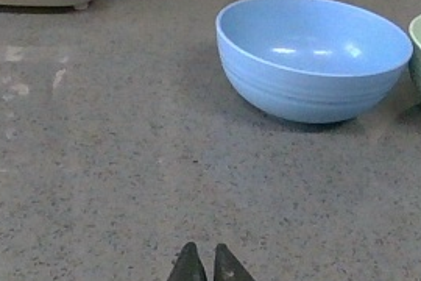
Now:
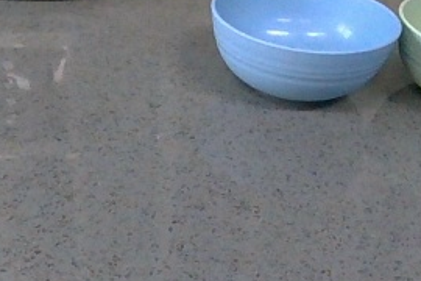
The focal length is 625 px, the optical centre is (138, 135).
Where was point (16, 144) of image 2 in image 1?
[13, 168]
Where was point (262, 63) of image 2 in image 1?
[269, 84]
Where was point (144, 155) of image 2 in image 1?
[146, 180]
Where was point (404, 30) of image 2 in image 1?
[415, 50]
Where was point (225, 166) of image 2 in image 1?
[230, 193]
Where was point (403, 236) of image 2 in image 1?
[416, 270]
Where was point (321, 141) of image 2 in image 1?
[330, 166]
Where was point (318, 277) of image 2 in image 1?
out of view
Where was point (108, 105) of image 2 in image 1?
[109, 126]
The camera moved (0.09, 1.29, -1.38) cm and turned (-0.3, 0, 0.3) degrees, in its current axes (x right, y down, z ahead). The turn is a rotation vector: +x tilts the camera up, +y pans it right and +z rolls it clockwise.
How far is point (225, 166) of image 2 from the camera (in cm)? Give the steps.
Same point in image 1: (230, 193)
Lens distortion: small
With the camera's turn undone = (230, 193) rotated by (0.3, 0, -0.3) degrees = (230, 189)
Parallax in y = 189 - 166 = 23 px
Pixels from centre = 189 - 135 = 54 px
Depth = (focal length · move down - pixels from centre · move ahead) / parallax = (625 · 1.29 - 54 · (-1.38)) / 23 = (806.25 - (-74.52)) / 23 = 880.77 / 23 = 38.3 cm
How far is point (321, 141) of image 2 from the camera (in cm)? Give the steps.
Same point in image 1: (330, 166)
Lens distortion: small
With the camera's turn undone = (330, 166) rotated by (0.3, 0, -0.3) degrees = (330, 162)
Parallax in y = 162 - 141 = 21 px
Pixels from centre = 162 - 135 = 27 px
Depth = (focal length · move down - pixels from centre · move ahead) / parallax = (625 · 1.29 - 27 · (-1.38)) / 21 = (806.25 - (-37.26)) / 21 = 843.51 / 21 = 40.2 cm
